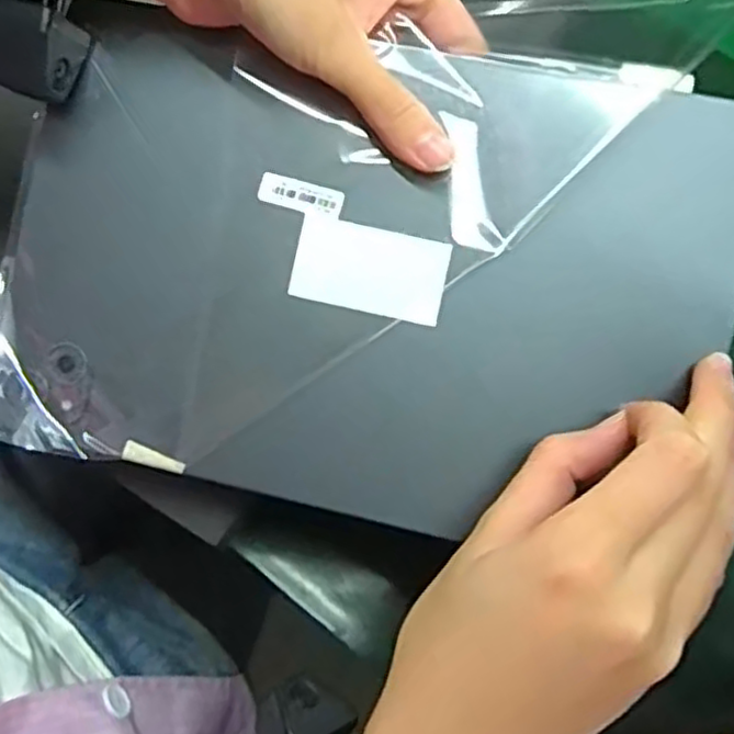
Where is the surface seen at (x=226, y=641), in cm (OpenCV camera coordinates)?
(-10.0, 19.3, 53.7)

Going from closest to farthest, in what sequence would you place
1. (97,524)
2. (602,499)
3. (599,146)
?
(602,499) < (599,146) < (97,524)

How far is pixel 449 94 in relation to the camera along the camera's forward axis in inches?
10.23

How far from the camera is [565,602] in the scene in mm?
213

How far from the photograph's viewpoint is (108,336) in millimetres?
273

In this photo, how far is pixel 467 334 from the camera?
26.5 cm

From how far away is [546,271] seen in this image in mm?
261

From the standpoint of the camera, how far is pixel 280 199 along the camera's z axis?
0.872ft

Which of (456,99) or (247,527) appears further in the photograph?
(247,527)

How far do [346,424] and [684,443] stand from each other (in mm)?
108

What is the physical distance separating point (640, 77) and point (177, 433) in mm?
202

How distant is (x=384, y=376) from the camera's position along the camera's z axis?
0.268 meters

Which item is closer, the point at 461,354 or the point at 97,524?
the point at 461,354

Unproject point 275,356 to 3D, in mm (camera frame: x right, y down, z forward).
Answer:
(-33, -4, 269)

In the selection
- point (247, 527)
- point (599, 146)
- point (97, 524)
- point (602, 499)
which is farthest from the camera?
point (97, 524)

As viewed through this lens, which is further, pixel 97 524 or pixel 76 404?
pixel 97 524

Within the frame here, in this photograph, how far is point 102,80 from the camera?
267 mm

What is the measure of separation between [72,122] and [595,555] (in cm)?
23.1

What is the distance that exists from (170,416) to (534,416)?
129mm

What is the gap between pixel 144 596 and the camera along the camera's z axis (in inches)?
21.06

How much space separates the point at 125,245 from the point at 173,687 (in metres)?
0.325

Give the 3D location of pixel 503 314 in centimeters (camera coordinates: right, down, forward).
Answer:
(4.6, -1.8, 26.4)

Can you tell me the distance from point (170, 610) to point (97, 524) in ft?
0.275
